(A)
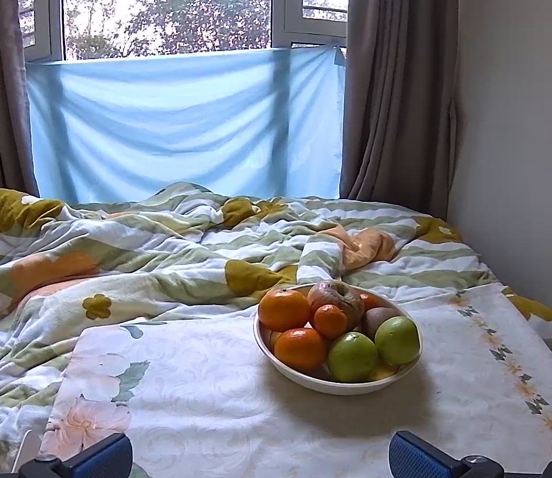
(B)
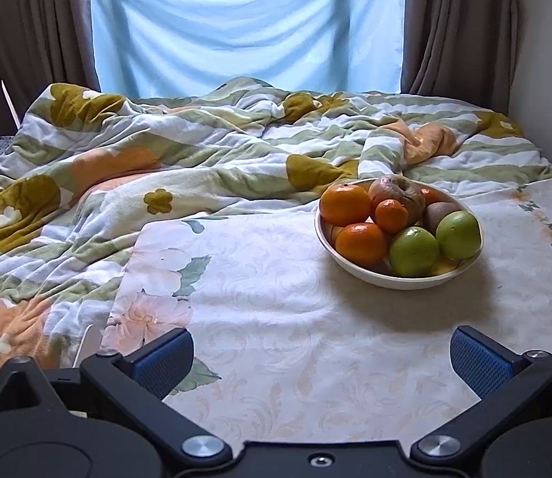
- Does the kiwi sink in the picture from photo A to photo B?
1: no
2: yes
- 1
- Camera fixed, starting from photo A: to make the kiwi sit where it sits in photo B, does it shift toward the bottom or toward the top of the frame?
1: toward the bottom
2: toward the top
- 2
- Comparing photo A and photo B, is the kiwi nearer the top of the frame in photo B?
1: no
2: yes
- 2
